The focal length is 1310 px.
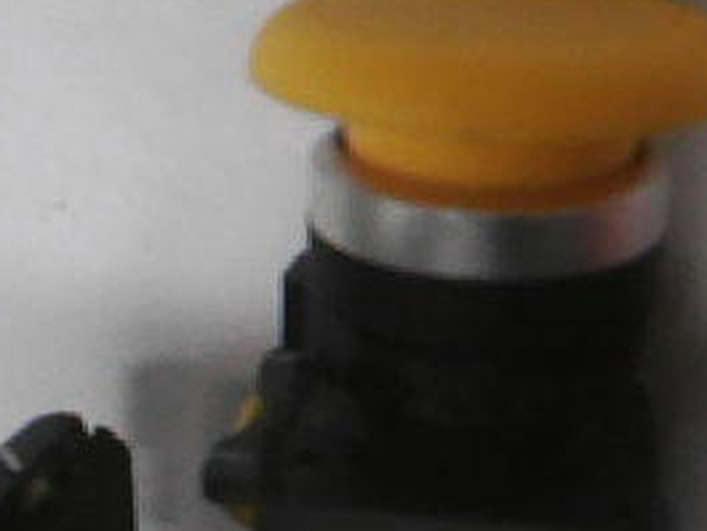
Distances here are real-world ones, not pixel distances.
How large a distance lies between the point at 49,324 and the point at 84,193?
1.4 centimetres

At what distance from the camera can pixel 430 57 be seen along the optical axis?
91 millimetres

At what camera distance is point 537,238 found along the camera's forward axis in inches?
3.71

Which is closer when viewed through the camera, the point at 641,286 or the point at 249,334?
the point at 641,286

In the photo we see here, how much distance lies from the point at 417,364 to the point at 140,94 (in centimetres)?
4.4

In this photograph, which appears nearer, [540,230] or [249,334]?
[540,230]

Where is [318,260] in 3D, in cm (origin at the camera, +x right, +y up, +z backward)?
(-0.3, 0.0, -10.6)

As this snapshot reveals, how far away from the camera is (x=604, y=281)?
0.097m

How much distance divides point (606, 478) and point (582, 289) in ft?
0.055

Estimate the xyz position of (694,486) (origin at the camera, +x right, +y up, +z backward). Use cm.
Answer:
(3.4, -2.2, -13.1)

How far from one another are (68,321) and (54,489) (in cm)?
3.5

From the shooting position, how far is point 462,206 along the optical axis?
3.73 inches

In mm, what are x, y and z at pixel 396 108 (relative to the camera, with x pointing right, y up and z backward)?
(3, 11, -92)

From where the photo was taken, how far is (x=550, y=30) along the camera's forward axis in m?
0.095

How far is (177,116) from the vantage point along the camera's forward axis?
12.8 centimetres

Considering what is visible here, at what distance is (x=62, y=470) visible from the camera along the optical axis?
0.106 m

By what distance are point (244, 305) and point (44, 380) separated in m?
0.022

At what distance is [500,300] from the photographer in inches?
3.82

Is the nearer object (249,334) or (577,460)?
(577,460)

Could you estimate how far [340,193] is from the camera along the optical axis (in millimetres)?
100
